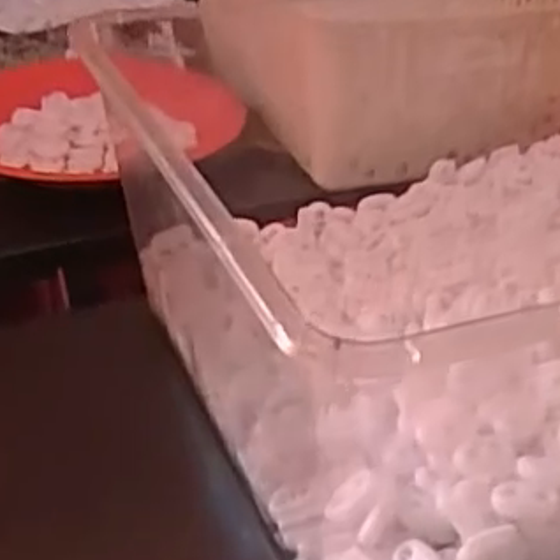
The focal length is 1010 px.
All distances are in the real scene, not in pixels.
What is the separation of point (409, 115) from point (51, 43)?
1.109ft

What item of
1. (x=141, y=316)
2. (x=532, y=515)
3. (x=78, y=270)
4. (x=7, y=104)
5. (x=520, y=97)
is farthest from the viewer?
(x=7, y=104)

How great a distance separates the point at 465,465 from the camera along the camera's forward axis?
13.25 inches

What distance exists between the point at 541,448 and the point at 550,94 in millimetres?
364

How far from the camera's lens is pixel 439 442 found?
1.128 feet

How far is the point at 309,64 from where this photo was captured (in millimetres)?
630

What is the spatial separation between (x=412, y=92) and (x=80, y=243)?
0.22 m

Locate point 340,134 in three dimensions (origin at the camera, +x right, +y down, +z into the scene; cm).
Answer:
(4.0, -9.4, 66.4)

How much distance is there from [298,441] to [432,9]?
1.034ft

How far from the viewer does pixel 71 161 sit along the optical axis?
0.66m

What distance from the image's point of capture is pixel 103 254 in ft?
1.87

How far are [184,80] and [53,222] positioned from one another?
159 mm

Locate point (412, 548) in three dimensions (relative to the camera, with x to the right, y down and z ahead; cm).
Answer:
(4.4, 8.9, 32.6)

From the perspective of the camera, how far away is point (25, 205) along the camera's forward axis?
2.052ft

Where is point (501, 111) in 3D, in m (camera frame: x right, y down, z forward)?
(0.140, -0.106, 0.642)

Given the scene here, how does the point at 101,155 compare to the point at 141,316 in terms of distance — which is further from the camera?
the point at 101,155

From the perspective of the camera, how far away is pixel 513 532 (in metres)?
0.32

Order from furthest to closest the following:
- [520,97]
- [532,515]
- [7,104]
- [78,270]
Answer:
[7,104] → [520,97] → [78,270] → [532,515]

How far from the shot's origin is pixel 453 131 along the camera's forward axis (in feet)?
2.08

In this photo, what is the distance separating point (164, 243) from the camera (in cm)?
50.5

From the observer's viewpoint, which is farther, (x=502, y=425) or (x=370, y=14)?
(x=370, y=14)

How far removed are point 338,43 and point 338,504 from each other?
334 millimetres
